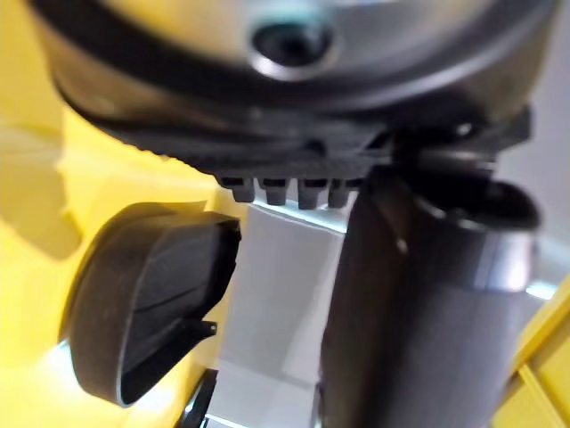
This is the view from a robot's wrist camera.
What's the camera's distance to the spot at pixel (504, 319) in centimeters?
4.5 cm
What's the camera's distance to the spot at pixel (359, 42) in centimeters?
4.3 cm
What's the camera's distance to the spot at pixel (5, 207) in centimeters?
11.3 cm
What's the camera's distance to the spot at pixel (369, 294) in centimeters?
5.6 cm
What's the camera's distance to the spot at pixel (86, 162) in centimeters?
14.9 cm
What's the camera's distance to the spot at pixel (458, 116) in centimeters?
5.1 cm
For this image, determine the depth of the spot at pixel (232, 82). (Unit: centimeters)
4.6 cm
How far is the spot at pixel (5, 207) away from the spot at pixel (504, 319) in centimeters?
17.7 cm
